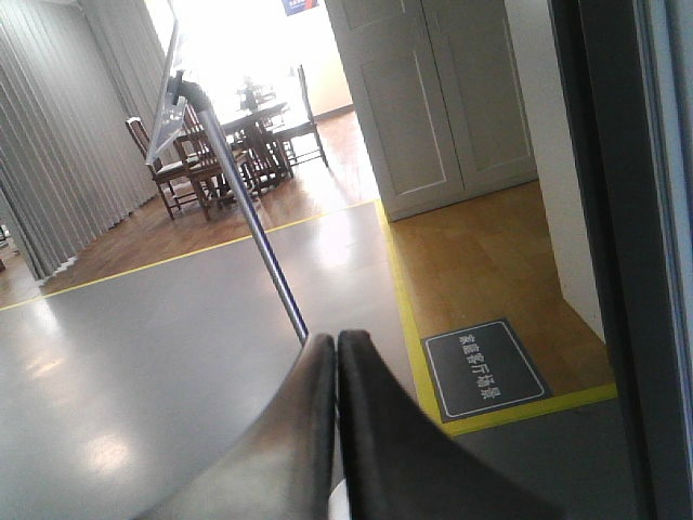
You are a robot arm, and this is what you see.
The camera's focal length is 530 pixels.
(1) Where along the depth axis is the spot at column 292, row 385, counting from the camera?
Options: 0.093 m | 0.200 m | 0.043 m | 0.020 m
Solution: 0.093 m
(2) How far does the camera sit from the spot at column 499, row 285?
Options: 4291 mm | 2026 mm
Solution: 2026 mm
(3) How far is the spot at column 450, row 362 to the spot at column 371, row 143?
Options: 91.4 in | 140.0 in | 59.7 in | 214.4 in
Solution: 59.7 in
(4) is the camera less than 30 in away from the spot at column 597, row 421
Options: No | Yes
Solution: No
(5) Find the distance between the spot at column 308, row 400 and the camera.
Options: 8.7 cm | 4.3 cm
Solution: 8.7 cm
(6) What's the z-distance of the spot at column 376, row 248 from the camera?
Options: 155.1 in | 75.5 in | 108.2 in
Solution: 108.2 in
